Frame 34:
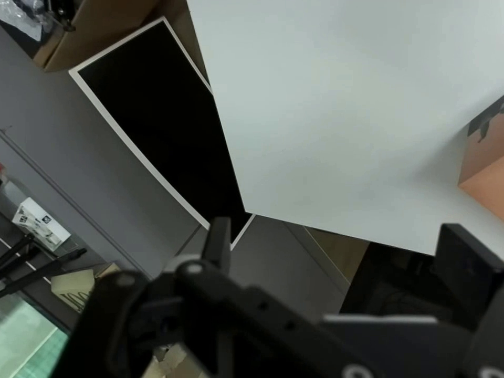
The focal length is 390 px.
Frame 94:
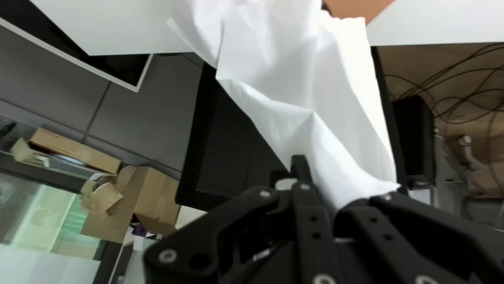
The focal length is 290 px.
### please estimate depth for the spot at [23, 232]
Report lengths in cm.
The depth is 160.7 cm.

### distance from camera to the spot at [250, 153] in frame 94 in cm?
The depth is 73.9 cm.

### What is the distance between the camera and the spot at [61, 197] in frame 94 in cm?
Roughly 175.5 cm.

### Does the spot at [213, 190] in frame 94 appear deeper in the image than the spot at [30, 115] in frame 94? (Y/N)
N.

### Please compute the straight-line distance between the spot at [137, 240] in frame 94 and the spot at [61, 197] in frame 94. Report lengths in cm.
Approximately 74.3 cm.

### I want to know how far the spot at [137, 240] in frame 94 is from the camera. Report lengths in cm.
Estimated at 136.6 cm.

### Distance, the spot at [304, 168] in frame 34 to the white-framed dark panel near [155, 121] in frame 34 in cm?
approx 82.6 cm

